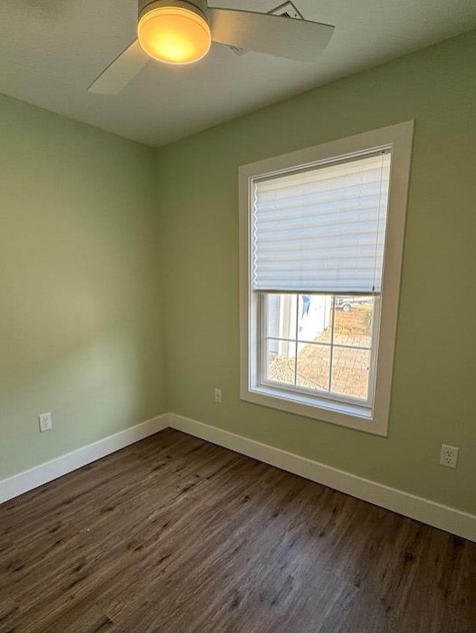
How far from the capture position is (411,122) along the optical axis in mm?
1822

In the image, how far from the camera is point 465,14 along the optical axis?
1563 millimetres

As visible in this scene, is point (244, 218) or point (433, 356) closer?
point (433, 356)

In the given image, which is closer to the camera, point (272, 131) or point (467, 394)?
point (467, 394)

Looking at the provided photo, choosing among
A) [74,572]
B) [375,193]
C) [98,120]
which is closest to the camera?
[74,572]

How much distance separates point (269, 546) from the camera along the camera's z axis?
1.68 metres

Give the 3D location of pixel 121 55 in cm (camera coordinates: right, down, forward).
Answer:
(-41, -91, 127)

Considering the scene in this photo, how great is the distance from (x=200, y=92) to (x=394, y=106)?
1.07 metres

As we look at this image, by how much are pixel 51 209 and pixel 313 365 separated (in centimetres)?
206

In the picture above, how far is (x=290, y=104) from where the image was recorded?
2.22 m

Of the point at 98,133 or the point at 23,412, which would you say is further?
the point at 98,133

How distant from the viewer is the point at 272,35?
1208 millimetres

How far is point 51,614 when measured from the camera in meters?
1.30

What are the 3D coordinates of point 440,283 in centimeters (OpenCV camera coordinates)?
(103, -16, 179)

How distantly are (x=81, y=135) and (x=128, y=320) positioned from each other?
53.4 inches

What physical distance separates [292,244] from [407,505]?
174cm

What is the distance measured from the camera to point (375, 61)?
6.14 ft

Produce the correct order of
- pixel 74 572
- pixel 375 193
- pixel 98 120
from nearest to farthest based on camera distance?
1. pixel 74 572
2. pixel 375 193
3. pixel 98 120

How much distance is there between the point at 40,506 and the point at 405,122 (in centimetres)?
303

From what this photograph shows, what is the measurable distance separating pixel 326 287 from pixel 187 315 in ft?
4.14

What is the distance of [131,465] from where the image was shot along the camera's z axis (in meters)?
2.47

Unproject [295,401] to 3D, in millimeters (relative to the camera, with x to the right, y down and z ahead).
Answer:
(397, 608, 2315)

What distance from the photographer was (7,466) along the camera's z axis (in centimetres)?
206
